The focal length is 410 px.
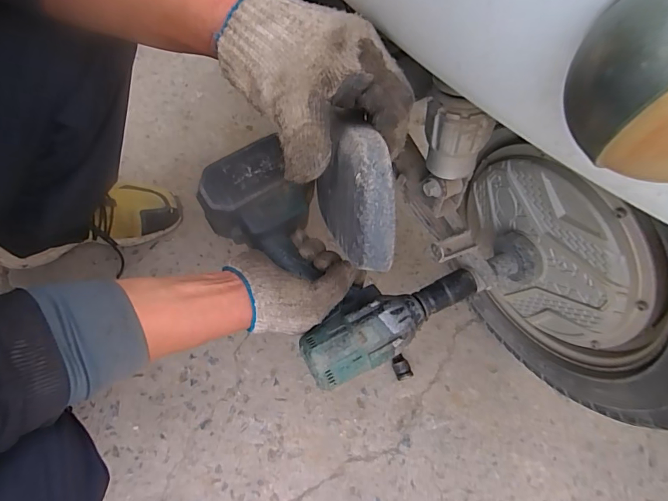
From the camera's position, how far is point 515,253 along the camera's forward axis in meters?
0.433

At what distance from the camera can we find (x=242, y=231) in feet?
1.345

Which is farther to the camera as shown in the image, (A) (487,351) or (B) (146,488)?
(A) (487,351)

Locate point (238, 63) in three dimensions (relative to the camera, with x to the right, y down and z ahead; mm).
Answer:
(-59, -113, 244)

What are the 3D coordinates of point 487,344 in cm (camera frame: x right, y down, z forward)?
(22.2, 13.9, 63.3)

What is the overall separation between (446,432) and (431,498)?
8.4cm

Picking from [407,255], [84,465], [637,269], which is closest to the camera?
[84,465]

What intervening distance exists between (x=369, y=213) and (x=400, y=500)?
0.475 meters

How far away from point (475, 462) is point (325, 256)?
0.377 meters

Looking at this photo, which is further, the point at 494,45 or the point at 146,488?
the point at 146,488

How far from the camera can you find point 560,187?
382 mm

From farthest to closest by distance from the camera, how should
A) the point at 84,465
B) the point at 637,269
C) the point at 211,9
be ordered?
the point at 637,269 > the point at 84,465 > the point at 211,9

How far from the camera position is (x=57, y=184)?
45.1 centimetres

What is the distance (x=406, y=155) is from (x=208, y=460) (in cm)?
46.2

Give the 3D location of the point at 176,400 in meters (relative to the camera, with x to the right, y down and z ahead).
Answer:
(-0.224, 0.211, 0.558)

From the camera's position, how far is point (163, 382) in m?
0.568

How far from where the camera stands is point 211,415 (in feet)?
1.818

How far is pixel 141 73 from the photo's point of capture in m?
0.769

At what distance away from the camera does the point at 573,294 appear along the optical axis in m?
0.415

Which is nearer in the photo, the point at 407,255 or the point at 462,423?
the point at 462,423

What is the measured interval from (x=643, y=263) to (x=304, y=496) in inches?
17.99

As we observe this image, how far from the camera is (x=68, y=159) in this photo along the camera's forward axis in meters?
0.426

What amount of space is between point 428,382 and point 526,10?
51.6 centimetres
